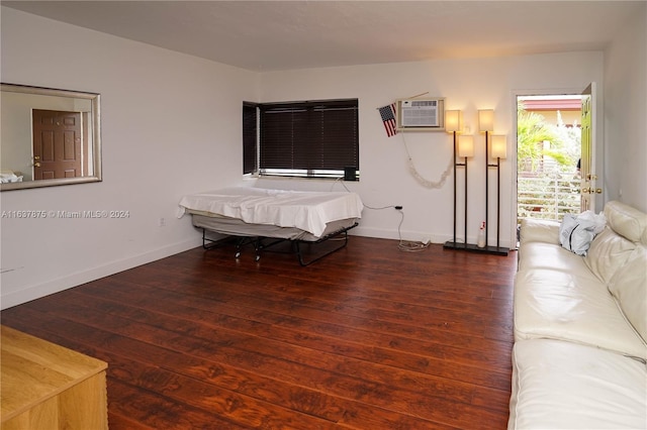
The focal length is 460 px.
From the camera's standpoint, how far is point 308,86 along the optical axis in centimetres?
662

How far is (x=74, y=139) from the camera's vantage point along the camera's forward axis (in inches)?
166

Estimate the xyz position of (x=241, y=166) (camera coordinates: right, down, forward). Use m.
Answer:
(-1.21, -0.72, 6.69)

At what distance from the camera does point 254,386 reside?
2.51 meters

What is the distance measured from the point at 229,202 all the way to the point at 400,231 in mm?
2449

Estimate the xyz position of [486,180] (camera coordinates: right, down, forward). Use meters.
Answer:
(2.06, -0.44, 5.77)

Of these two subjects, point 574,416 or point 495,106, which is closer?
point 574,416

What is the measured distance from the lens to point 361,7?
12.1 feet

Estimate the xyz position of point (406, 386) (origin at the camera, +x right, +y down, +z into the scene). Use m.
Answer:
(0.46, 0.94, 2.50)

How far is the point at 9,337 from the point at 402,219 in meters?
4.93

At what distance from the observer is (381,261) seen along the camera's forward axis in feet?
17.0

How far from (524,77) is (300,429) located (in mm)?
4980

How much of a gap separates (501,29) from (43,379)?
4447 millimetres

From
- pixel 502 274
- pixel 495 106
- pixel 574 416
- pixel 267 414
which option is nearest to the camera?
pixel 574 416

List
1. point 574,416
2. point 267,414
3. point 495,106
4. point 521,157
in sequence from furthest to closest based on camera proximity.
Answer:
point 521,157
point 495,106
point 267,414
point 574,416

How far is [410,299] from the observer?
3924 millimetres

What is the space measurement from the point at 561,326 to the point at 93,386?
6.85ft

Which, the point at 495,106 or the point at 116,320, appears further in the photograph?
the point at 495,106

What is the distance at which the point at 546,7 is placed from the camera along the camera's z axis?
3.62 metres

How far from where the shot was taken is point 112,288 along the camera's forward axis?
4254mm

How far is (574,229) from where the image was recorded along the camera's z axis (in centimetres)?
360

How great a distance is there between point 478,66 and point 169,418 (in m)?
5.23
